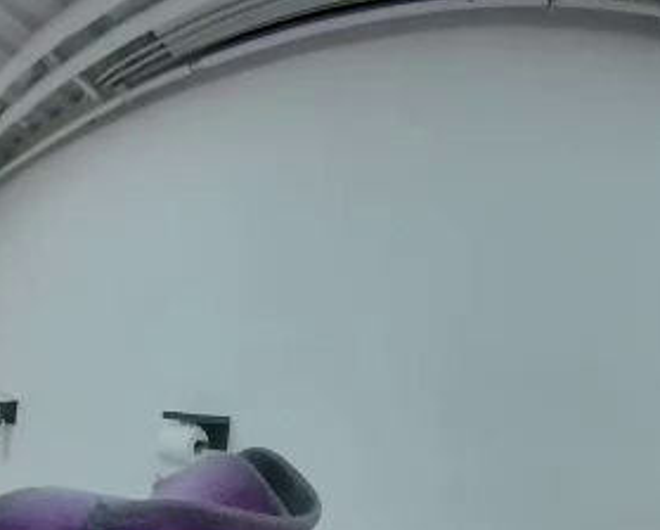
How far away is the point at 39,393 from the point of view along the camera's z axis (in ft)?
3.657

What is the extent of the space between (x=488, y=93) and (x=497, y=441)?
100.7 cm

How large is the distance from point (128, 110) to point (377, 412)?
1789 millimetres

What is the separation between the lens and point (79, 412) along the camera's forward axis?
1017 mm

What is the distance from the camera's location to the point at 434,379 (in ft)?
2.611

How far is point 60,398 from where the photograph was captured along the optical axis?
42.13 inches

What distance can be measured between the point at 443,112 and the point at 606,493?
1095mm

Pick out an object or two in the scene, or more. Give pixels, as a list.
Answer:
- cloth (195, 502)

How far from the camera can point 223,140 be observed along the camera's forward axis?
52.12 inches

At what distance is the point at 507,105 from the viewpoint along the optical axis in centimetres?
108.6

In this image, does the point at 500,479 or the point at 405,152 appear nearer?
the point at 500,479

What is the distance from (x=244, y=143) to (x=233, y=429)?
96.5cm

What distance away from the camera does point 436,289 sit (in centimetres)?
89.0

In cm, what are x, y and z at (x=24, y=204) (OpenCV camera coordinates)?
(-167.8, -47.2, 169.2)

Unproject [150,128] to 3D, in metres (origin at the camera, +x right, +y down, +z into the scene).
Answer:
(-0.756, -0.640, 1.516)

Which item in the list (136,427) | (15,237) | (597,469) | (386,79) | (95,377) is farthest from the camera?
(15,237)

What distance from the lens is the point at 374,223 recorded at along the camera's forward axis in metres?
1.011

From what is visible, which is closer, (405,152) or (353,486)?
(353,486)
